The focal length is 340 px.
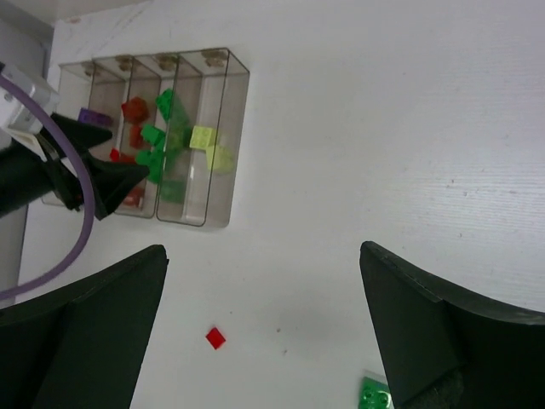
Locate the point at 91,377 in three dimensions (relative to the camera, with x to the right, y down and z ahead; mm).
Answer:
(-49, 46, 89)

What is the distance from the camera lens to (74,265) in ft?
1.877

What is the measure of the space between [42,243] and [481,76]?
72.8 centimetres

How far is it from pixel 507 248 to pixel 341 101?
0.813 ft

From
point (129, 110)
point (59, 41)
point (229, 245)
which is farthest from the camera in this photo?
point (59, 41)

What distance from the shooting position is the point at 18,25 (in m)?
0.697

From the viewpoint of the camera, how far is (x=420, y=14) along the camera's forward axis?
0.396 meters

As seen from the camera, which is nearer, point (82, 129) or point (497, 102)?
point (497, 102)

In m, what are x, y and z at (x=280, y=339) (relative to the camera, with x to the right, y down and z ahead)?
(0.008, 0.167, 0.424)

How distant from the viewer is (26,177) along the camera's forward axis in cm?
31.3

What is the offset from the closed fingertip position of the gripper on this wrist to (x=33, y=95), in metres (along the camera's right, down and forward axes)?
(-0.186, -0.108, 0.116)

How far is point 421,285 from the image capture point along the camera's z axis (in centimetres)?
9.3

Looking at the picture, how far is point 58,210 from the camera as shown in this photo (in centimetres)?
60.1

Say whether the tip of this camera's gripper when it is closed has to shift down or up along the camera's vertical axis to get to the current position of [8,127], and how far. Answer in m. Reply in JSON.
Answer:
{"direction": "up", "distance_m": 0.084}

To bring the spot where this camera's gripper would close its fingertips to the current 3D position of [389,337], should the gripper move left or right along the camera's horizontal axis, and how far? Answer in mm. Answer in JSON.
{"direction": "right", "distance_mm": 44}

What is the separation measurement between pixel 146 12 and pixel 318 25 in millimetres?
313

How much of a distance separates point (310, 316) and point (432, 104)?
0.288 meters

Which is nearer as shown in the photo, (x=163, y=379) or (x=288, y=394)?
(x=288, y=394)

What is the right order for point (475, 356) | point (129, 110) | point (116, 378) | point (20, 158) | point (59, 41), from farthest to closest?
1. point (59, 41)
2. point (129, 110)
3. point (20, 158)
4. point (116, 378)
5. point (475, 356)

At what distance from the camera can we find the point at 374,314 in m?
0.128

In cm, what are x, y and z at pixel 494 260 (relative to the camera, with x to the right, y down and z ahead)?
(22.9, 5.5, 34.6)

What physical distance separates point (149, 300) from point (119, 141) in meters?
0.499

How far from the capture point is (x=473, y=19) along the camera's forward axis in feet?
1.227

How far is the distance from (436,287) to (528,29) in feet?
1.331

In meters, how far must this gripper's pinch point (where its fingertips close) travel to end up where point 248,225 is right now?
0.309

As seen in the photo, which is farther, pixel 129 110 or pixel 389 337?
pixel 129 110

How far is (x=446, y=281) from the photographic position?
0.315 feet
